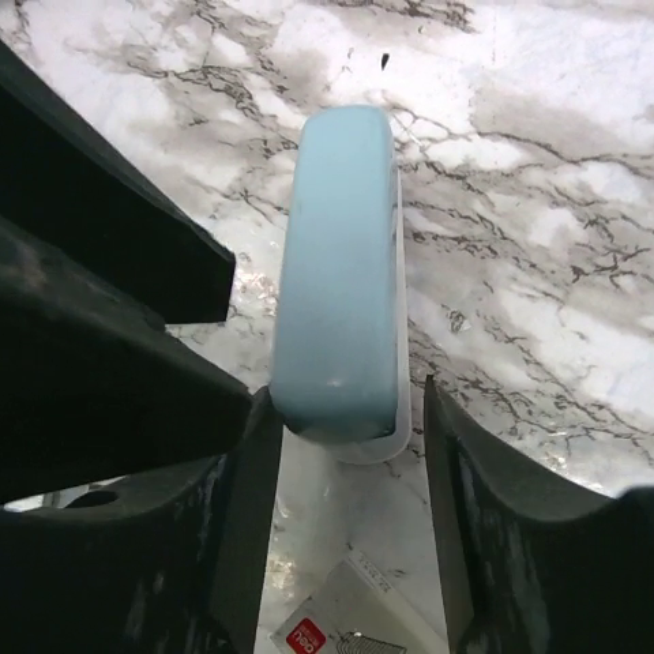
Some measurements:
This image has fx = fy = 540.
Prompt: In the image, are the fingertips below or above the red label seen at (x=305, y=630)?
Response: Above

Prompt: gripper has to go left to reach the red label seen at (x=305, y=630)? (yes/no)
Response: Yes

